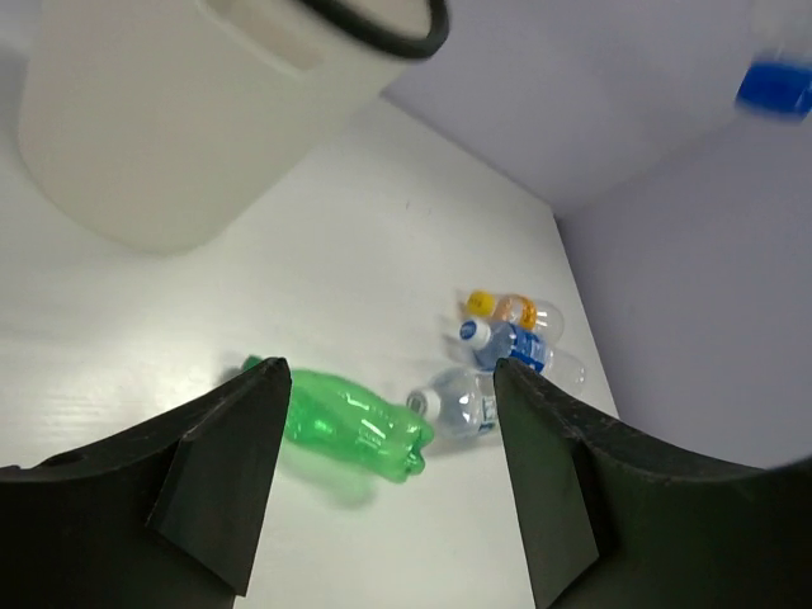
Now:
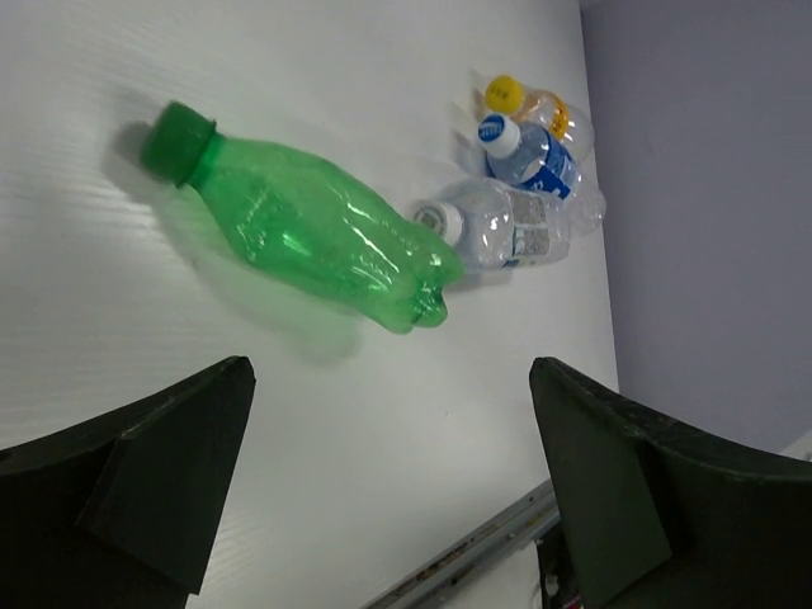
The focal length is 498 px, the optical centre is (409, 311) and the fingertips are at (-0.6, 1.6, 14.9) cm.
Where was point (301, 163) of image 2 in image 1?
[321, 378]
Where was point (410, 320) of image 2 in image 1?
[402, 472]
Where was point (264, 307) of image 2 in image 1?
[305, 470]
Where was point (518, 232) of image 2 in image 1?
[487, 403]
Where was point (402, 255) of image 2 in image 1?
[387, 427]
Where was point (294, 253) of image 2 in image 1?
[321, 432]
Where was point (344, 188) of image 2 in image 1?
[346, 390]
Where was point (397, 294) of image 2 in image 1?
[392, 456]
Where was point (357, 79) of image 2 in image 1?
[364, 315]
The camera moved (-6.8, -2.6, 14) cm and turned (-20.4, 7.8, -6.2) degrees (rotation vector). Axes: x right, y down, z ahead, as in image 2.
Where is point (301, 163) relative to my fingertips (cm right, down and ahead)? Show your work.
Match in image 1: (321, 378)
Lens distortion: small
Corrected for the turn = (321, 378) rotated by (20.4, -7.8, 6.2) degrees = (249, 183)
Disparity in x = 249 - 301 = -52 px
Pixels from centre = 249 - 409 = -160 px
Depth = (focal length * move right - pixels from centre * move ahead) / disparity = (498 * (-6.8) - (-160) * 14) / (-52) = (-3386.4 - (-2240)) / (-52) = -1146.4 / (-52) = 22.0 cm
Right of the camera = (x - centre x) * depth / focal length = (301 - 409) * 22.0 / 498 = -4.8 cm
Down from the camera = (y - centre y) * depth / focal length = (163 - 311) * 22.0 / 498 = -6.5 cm
From the fingertips = (right, down, depth) - fingertips = (-4.8, -6.5, 22.0) - (-0.6, 1.6, 14.9) = (-4.2, -8.1, 7.1) cm
If I closed now, would that point be between the fingertips? no
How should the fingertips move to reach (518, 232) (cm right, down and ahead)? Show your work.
Match in image 1: (487, 403)
Lens distortion: small
Corrected for the turn = (487, 403) rotated by (20.4, -7.8, 6.2) degrees = (417, 228)
Disparity in x = 417 - 518 = -101 px
Pixels from centre = 417 - 409 = 8 px
Depth = (focal length * move right - pixels from centre * move ahead) / disparity = (498 * (-6.8) - 8 * 14) / (-101) = (-3386.4 - 112) / (-101) = -3498.4 / (-101) = 34.6 cm
Right of the camera = (x - centre x) * depth / focal length = (518 - 409) * 34.6 / 498 = 7.6 cm
Down from the camera = (y - centre y) * depth / focal length = (232 - 311) * 34.6 / 498 = -5.5 cm
From the fingertips = (right, down, depth) - fingertips = (7.6, -5.5, 34.6) - (-0.6, 1.6, 14.9) = (8.2, -7.1, 19.7) cm
If I closed now, would that point be between the fingertips? no
